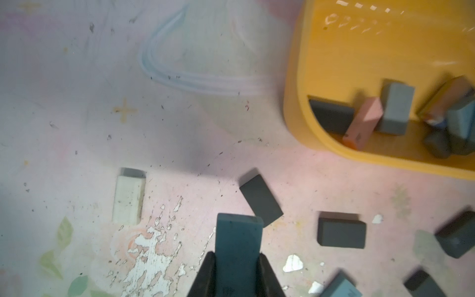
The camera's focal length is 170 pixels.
To bring the pink eraser at pixel 362,127 horizontally closer to the grey-blue eraser at pixel 238,228, is moving it rightward in the image the wrong way? Answer: Yes.
If someone at the camera is told to take the rightmost of the two, which do they pick, the pink eraser at pixel 362,127 or the grey-blue eraser at pixel 238,228? Answer: The pink eraser.
If a waterline drawn on the image rose steadily from its bottom edge, which of the grey-blue eraser at pixel 238,228 or the pink eraser at pixel 362,127 would it reach first? Answer: The grey-blue eraser.
Would the grey-blue eraser at pixel 238,228 lead if the grey-blue eraser at pixel 238,228 and the pale eraser at pixel 131,186 got reeled in toward the camera together? Answer: Yes.
